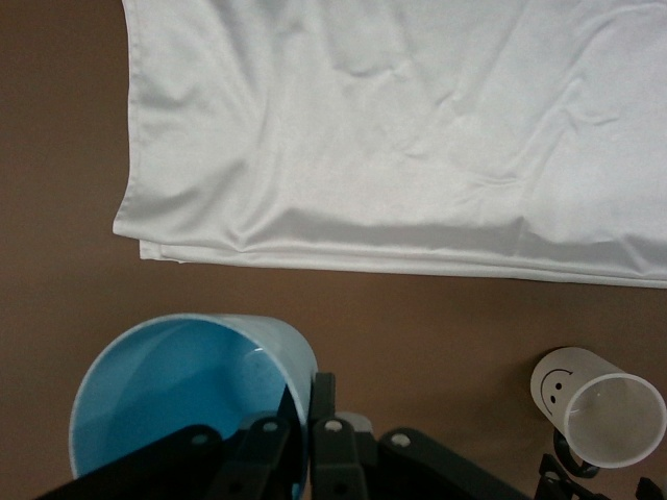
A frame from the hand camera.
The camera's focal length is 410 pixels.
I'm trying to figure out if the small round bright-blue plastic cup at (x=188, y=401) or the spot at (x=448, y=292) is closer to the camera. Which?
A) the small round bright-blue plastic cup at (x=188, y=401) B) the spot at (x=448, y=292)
A) the small round bright-blue plastic cup at (x=188, y=401)

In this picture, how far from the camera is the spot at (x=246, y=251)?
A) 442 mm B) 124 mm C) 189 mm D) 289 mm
A) 442 mm

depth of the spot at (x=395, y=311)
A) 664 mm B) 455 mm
B) 455 mm

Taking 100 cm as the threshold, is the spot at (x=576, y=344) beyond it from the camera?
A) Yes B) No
B) No

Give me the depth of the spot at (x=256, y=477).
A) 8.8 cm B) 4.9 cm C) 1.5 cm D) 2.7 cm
A) 8.8 cm

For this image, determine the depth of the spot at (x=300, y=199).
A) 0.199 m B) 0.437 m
B) 0.437 m

